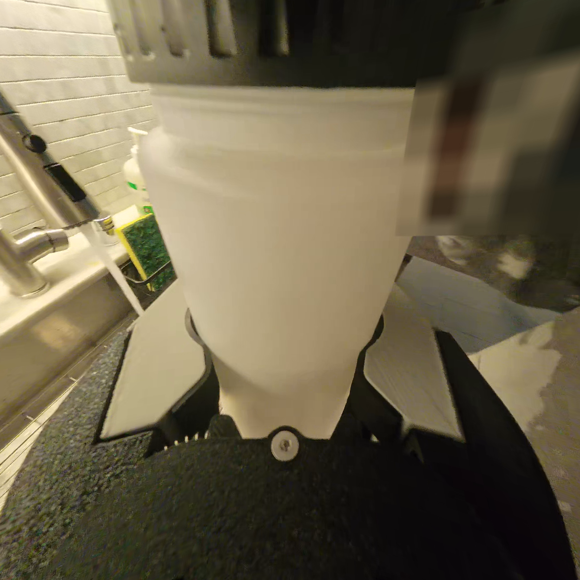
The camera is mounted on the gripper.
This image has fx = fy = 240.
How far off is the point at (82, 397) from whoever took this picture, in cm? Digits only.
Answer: 6.5
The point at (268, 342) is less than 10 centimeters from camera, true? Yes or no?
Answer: yes
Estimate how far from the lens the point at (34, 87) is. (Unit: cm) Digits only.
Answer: 38.2
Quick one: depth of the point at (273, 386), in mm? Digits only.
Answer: 74
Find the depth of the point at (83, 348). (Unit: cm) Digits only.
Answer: 50.7
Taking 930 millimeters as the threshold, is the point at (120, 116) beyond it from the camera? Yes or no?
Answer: no
